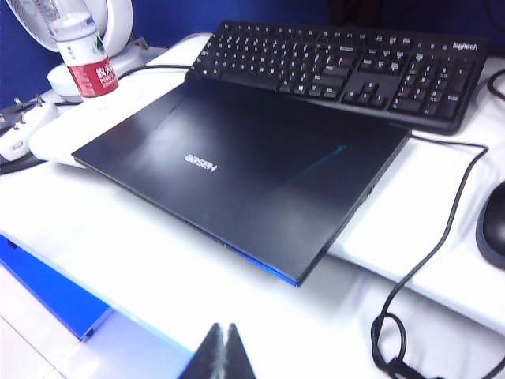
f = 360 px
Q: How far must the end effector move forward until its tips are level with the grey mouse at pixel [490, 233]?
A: Roughly 17.2 centimeters
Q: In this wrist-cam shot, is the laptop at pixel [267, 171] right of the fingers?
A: Yes
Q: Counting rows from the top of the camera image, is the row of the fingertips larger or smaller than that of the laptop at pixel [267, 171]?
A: Larger
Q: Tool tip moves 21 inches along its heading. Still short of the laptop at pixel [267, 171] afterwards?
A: No
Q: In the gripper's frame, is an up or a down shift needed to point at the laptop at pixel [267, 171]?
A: Down
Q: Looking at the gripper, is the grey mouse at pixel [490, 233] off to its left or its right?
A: Right
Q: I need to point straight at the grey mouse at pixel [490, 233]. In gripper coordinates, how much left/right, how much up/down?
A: 19.5 centimeters right, then 10.2 centimeters down
